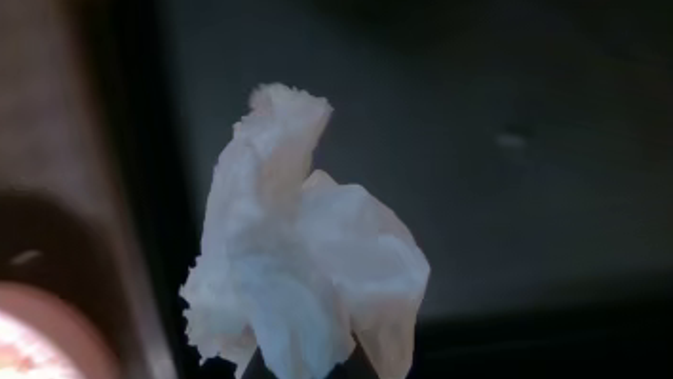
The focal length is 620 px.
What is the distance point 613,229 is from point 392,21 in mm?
115

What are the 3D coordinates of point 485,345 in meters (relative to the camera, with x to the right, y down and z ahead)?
(0.059, 0.061, 0.252)

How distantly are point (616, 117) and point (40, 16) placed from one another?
0.727 ft

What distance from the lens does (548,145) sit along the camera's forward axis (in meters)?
0.235

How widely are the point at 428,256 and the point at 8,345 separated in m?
0.175

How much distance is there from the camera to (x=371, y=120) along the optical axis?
0.235 meters

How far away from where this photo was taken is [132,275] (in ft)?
0.819

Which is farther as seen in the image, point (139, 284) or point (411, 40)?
point (139, 284)

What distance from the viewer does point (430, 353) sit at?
25.3 centimetres

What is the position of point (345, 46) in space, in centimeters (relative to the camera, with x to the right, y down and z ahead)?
(0.3, -5.3, 22.9)

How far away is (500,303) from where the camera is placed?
0.249m

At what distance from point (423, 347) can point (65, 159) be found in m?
0.162

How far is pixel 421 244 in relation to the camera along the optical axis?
0.245 meters

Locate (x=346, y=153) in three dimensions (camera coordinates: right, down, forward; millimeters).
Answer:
(4, -14, 237)

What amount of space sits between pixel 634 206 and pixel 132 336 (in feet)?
0.671

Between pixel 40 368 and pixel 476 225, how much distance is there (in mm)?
183

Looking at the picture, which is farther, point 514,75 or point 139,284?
point 139,284

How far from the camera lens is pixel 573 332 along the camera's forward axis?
0.250 meters

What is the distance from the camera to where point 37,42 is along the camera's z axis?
0.231 m

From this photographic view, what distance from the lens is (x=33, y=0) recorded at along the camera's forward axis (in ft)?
0.746
